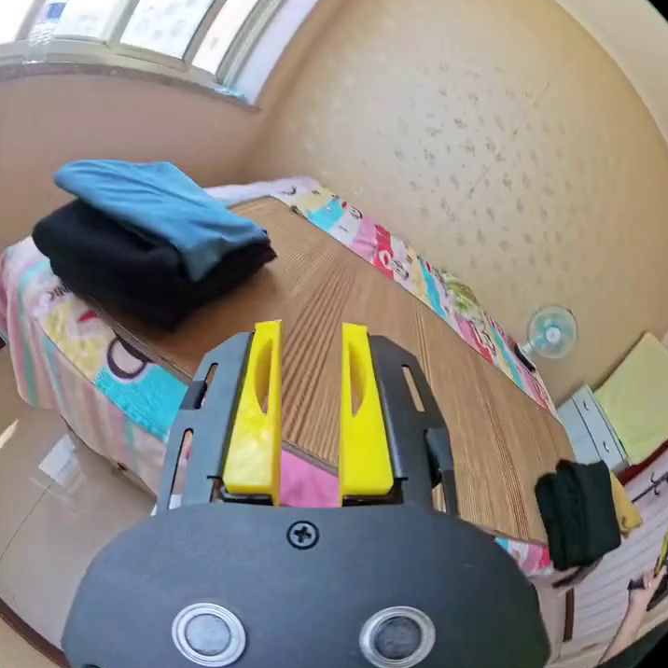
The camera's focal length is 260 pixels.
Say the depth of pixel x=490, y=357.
Its depth is about 3.5 ft.
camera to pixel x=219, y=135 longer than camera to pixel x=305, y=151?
nope
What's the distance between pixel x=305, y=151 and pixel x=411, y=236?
The distance is about 2.7 ft.
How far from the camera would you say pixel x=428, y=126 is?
It's 3.7 ft away.
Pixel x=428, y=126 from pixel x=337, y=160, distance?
The distance is about 1.8 ft.
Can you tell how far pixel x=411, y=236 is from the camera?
About 4.9 ft from the camera.
